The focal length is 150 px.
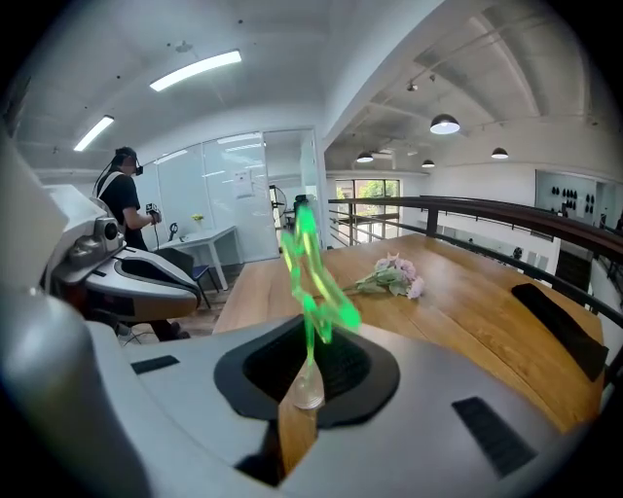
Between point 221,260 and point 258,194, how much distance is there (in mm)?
1446

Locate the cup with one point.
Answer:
(309, 391)

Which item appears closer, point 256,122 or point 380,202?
point 380,202

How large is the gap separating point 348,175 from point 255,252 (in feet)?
14.874

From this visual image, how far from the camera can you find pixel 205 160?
2.043 metres

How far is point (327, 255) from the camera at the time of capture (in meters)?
0.650

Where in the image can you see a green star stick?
[309,278]

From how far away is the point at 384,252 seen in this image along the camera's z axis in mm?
616

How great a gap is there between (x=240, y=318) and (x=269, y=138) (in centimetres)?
305.7

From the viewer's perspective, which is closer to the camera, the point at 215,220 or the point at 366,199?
the point at 366,199

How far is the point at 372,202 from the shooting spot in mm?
1517

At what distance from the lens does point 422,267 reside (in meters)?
0.450

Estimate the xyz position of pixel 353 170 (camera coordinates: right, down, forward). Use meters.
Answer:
(1.512, -2.775, 4.925)

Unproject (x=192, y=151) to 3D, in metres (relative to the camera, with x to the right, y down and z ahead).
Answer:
(-2.178, -1.725, 1.928)

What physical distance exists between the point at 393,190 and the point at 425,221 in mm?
2309

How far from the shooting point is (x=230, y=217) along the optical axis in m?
2.422

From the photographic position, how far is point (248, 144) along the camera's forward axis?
83.23 inches

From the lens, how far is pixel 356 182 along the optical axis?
6050 mm

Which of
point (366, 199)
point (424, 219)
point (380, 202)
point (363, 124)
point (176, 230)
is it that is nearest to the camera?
point (380, 202)
